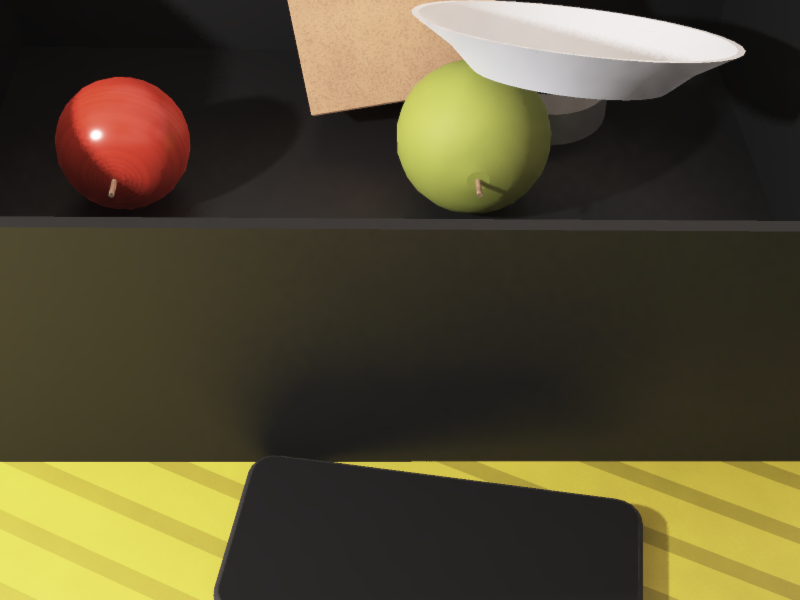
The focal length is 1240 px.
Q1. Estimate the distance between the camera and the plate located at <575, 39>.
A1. approx. 0.585 metres

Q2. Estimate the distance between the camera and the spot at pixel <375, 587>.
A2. approx. 0.437 metres

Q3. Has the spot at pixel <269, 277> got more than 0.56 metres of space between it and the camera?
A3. no

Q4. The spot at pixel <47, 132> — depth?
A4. approx. 0.636 metres

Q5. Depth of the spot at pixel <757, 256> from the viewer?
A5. approx. 0.418 metres

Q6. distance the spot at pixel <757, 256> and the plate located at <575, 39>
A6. approx. 0.202 metres

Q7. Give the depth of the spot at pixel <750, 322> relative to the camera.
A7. approx. 0.440 metres

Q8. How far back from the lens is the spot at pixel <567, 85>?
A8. approx. 0.495 metres

